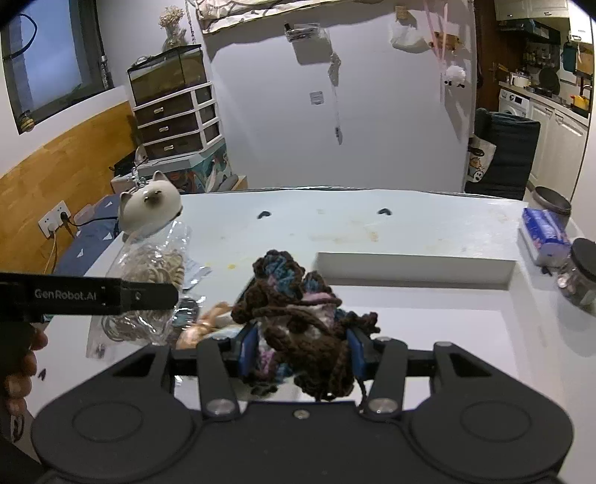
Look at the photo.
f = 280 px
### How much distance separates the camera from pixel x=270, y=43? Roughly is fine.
About 89 centimetres.

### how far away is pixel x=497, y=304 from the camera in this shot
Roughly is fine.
About 34 centimetres.

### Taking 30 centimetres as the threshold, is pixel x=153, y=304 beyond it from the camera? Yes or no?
No.

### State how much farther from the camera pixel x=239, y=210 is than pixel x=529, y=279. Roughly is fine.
About 27 centimetres.

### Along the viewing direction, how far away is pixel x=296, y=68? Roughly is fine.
About 96 centimetres.

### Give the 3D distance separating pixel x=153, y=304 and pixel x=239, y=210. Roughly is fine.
About 52 centimetres.

